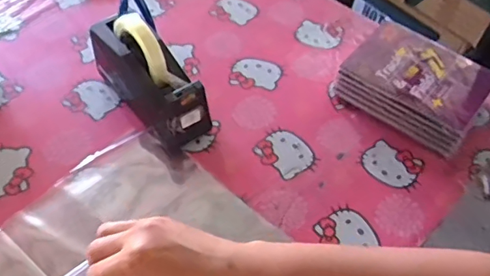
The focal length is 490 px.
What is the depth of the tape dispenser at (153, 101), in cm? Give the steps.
Opposite edges: (98, 22), (204, 135)
Actual size ≈ 21.9 cm
Size in the image = √((204 − 98)² + (135 − 22)²) = 155 px
Distance = focal length × actual size / size in the image = 490 × 21.9 / 155 = 69.2 cm
